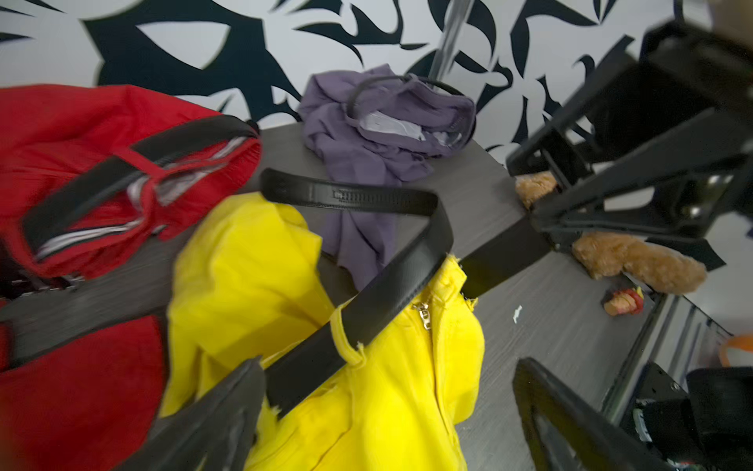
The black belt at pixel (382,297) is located 11 centimeters from the end effector's fingertips.
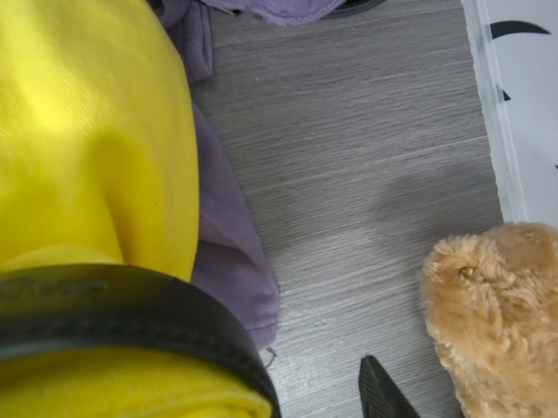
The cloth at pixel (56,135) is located 11 centimeters from the end effector's fingertips.
